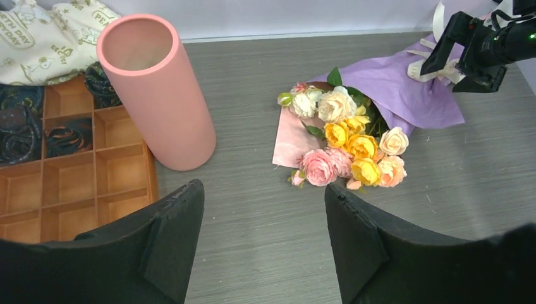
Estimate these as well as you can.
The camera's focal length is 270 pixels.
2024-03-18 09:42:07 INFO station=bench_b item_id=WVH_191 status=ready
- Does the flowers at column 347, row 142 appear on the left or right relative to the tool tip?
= right
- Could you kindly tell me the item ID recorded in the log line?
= WVH_191
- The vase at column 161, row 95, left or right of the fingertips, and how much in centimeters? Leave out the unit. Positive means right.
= -12.1
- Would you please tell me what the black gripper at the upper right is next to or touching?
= The purple wrapping
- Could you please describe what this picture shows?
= A robot's gripper is seen over a grey wood-grain surface with a bunch of artificial-looking flowers in wrapping, a pink cylindrical container, a divided wooden tray and some patterned fabric, while another black gripper reaches in at the upper right.
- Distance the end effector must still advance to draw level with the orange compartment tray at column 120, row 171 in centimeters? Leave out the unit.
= 21.9
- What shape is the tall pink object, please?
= Cylindrical, open at the top
